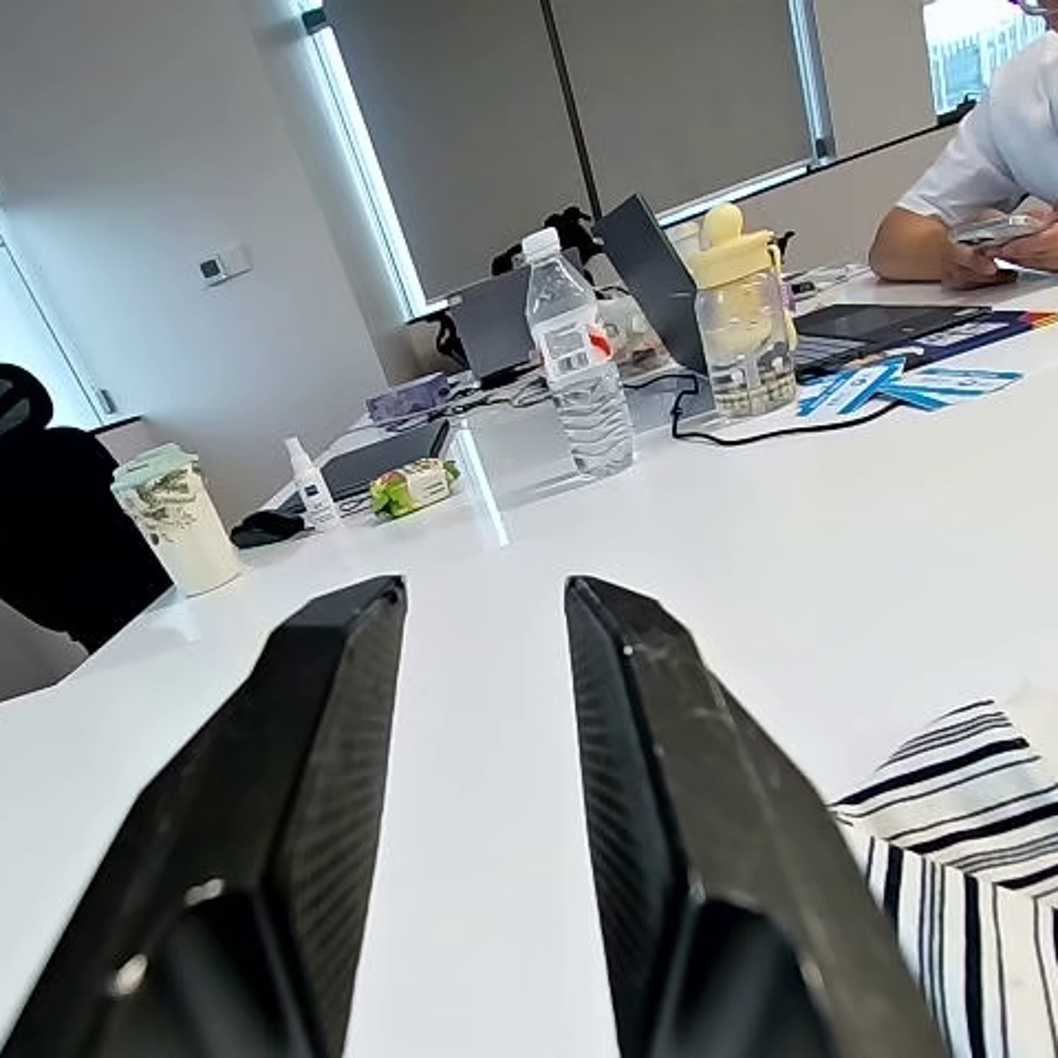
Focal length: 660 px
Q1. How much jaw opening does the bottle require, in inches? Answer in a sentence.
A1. To fit around the bottle, the fingers should spread 2.2 inches.

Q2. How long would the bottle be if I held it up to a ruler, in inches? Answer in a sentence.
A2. The maximum extent of the bottle is roughly 8.6 inches.

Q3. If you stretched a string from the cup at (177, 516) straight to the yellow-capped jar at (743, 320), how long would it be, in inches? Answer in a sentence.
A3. The estimated distance from the yellow-capped jar to the cup is 22.8 inches.

